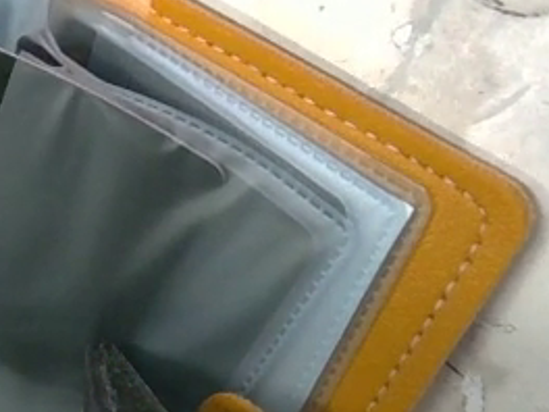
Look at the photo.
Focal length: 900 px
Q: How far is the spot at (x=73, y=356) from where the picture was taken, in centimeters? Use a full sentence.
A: The estimated depth of the spot at (x=73, y=356) from the camera is 14.6 cm.
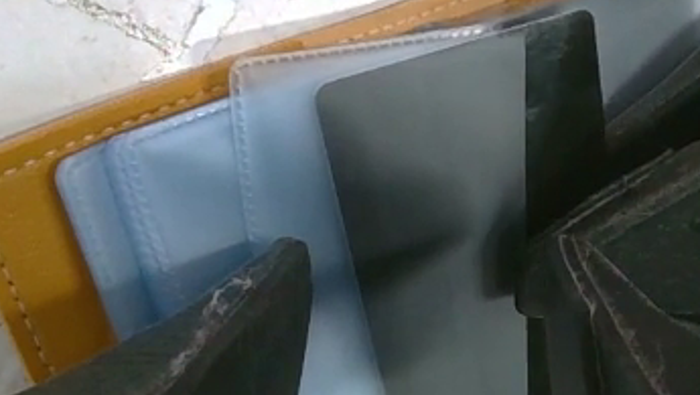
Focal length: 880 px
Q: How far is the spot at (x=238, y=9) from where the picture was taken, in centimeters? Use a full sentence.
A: The estimated depth of the spot at (x=238, y=9) from the camera is 14.6 cm.
